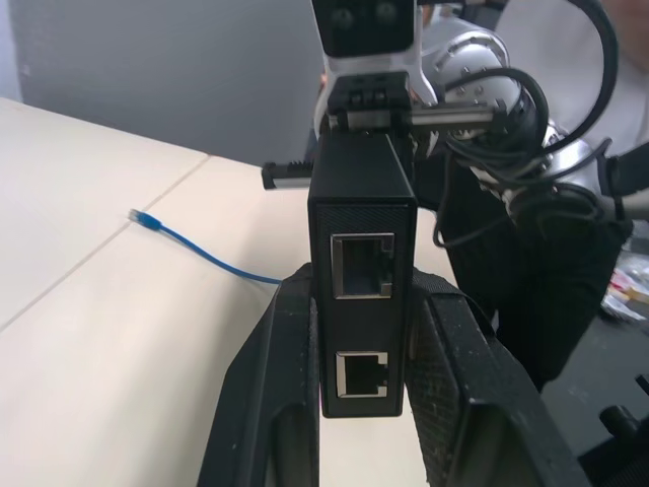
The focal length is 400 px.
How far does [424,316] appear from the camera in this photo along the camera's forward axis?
0.251 feet

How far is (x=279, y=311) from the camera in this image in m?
0.075

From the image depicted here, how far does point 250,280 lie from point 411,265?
38.3 centimetres

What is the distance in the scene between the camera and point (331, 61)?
7.18 inches

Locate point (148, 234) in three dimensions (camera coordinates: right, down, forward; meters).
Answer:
(-0.215, -0.014, 0.476)

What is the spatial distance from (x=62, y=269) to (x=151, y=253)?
3.46 inches

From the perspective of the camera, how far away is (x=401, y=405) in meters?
0.092

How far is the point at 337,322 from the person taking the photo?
8.4 centimetres

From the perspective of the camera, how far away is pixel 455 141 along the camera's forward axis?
11.52 inches

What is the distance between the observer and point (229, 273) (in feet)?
1.468

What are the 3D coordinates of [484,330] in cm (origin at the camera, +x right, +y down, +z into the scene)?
(2.7, 1.5, 6.9)

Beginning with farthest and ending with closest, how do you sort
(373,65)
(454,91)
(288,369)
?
(454,91)
(373,65)
(288,369)

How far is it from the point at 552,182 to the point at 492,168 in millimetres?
48

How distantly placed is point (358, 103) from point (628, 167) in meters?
0.251

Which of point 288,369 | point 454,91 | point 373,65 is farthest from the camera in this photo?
point 454,91

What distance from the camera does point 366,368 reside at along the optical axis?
88 mm

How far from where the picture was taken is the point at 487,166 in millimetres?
297

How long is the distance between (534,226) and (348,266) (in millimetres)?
303

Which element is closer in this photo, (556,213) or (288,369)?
(288,369)

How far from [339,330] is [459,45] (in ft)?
0.761

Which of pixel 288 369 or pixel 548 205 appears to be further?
pixel 548 205

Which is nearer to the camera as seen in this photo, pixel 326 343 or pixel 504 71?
pixel 326 343

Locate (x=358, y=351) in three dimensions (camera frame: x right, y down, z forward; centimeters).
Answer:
(0.7, 2.3, 8.6)
